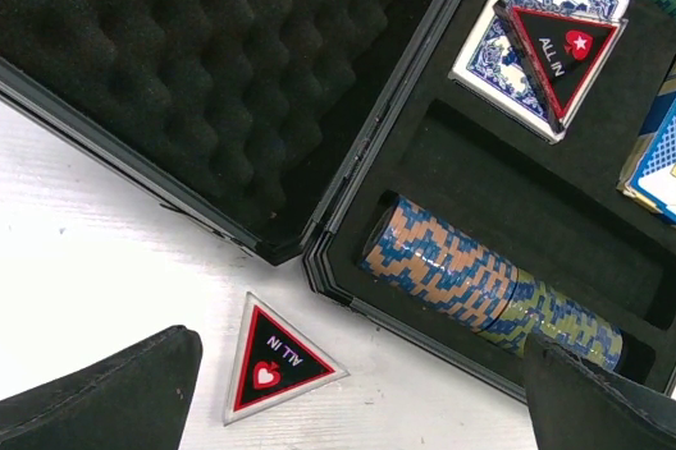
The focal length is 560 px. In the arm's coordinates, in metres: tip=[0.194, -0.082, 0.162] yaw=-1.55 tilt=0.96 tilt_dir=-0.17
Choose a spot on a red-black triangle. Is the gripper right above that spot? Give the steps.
Red-black triangle: pixel (283, 364)
Where the gripper would land: (291, 321)
Gap right in the image ≈ -0.004 m
Gap up in the image ≈ -0.023 m
Image right, in the arm's axes = (cos(yaw), sin(yaw)) = (cos(-1.55), sin(-1.55)) = (0.021, -1.000)
Image up, in the arm's axes = (-sin(yaw), cos(yaw)) = (1.000, 0.021)
Move = gap right * image right + gap up * image up = -0.004 * (0.021, -1.000) + (-0.023) * (1.000, 0.021) = (-0.023, 0.004) m
Target = tip + move = (0.194, -0.082) + (-0.023, 0.004) = (0.171, -0.078) m
Length of the move = sqrt((-0.023)^2 + 0.004^2) = 0.023 m
Lined up (within 0.02 m)? 0.023 >= 0.02, so no
